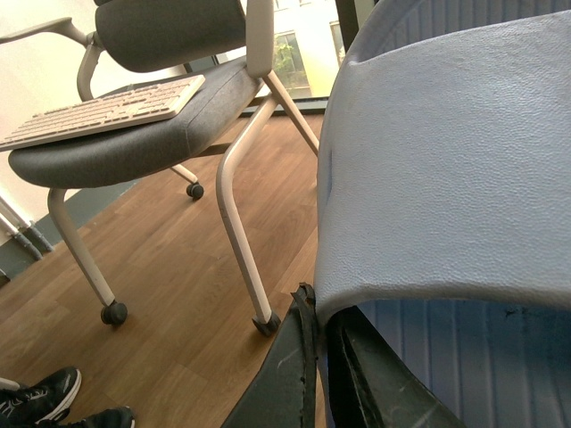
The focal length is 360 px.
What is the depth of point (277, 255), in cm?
98.2
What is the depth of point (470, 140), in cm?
7.2
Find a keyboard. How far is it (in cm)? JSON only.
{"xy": [175, 91], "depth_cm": 61.7}
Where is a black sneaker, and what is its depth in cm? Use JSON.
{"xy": [27, 406], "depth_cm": 78.9}
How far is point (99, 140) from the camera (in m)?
0.582
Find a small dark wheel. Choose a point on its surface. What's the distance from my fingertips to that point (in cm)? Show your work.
Where the fingertips would meet: at (316, 294), depth: about 10.2 cm
Small dark wheel: at (113, 314), depth: about 93.3 cm
Forward = object depth - fingertip depth = 93.3 - 10.2 = 83.1 cm
Right of the fingertips: about -46.1 cm
Down from the fingertips: about 23.0 cm
Straight-line distance = sqrt(forward^2 + right^2 + down^2) = sqrt(83.1^2 + (-46.1)^2 + 23.0^2) = 97.8 cm
